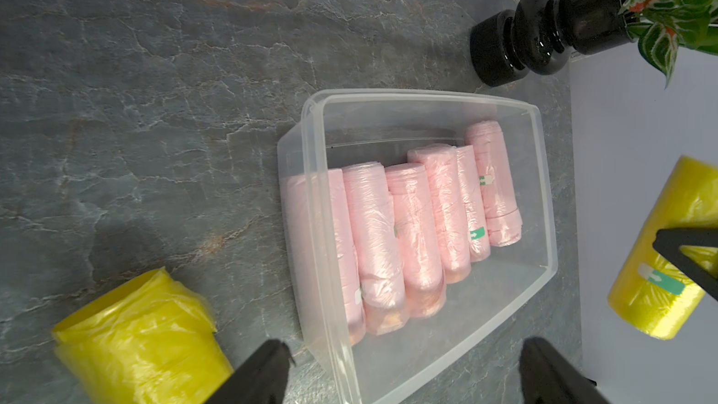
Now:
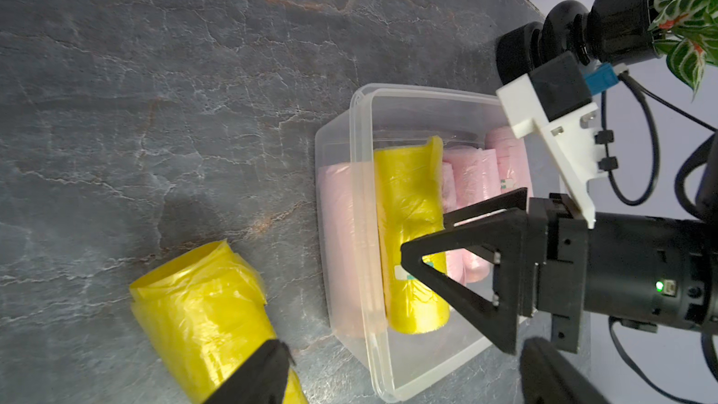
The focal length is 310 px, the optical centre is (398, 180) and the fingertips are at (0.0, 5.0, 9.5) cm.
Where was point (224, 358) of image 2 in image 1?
[163, 398]
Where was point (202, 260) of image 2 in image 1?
[132, 294]
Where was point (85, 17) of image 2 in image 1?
out of view
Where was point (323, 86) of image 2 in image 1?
[276, 91]
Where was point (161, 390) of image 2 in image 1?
out of view
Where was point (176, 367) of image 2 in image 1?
out of view
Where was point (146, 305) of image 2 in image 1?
[68, 349]
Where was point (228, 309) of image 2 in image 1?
[165, 345]
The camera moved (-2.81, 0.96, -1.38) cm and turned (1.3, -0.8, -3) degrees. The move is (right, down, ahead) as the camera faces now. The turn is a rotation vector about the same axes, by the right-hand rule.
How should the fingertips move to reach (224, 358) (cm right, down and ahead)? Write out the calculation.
Match in image 1: (163, 398)
Lens distortion: small
With the camera's turn undone = (163, 398) rotated by (-1.3, 0.8, 3) degrees = (155, 394)
Disparity in x = 155 - 224 = -69 px
Pixels from centre = 155 - 398 = -243 px
Depth = (focal length * move right - pixels from centre * move ahead) / disparity = (310 * (-2.81) - (-243) * (-1.38)) / (-69) = (-871.1 - 335.34) / (-69) = -1206.44 / (-69) = 17.5 cm
Right of the camera: about -9.9 cm
Down from the camera: about 9.5 cm
Offset = (right, down, depth) - fingertips = (-9.9, 9.5, 17.5) - (0.0, 5.0, 9.5) = (-9.9, 4.5, 8.0) cm
Would closing now pinch that exact spot? no
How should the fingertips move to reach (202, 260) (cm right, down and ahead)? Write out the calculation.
Match in image 1: (132, 294)
Lens distortion: small
With the camera's turn undone = (132, 294) rotated by (-1.3, 0.8, 3) degrees = (132, 287)
Disparity in x = 132 - 202 = -70 px
Pixels from centre = 132 - 398 = -266 px
Depth = (focal length * move right - pixels from centre * move ahead) / disparity = (310 * (-2.81) - (-266) * (-1.38)) / (-70) = (-871.1 - 367.08) / (-70) = -1238.18 / (-70) = 17.7 cm
Right of the camera: about -11.2 cm
Down from the camera: about 4.3 cm
Offset = (right, down, depth) - fingertips = (-11.2, 4.3, 17.7) - (0.0, 5.0, 9.5) = (-11.2, -0.7, 8.2) cm
Would closing now pinch that exact spot? no
